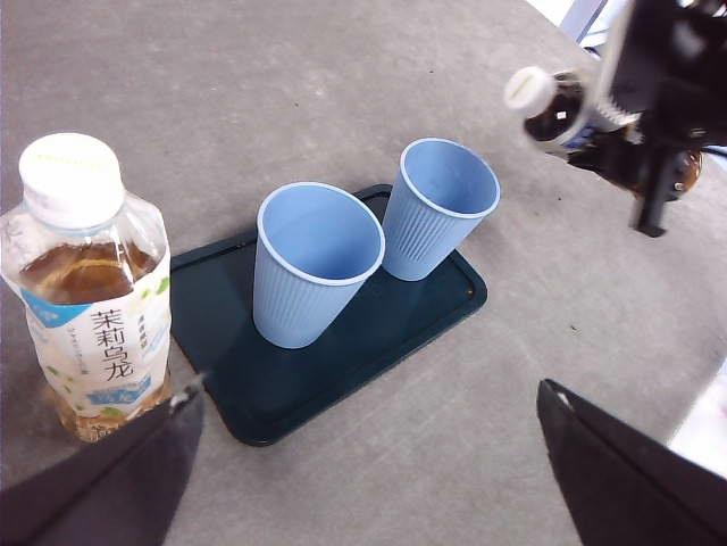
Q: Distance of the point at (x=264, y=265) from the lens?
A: 32.5 cm.
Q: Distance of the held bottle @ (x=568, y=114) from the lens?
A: 38.0 cm.
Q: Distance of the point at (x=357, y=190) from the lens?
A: 53.2 cm.
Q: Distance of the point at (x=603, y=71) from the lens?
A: 32.8 cm.
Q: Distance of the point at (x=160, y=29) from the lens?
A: 58.0 cm.
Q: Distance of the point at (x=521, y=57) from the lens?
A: 82.6 cm.
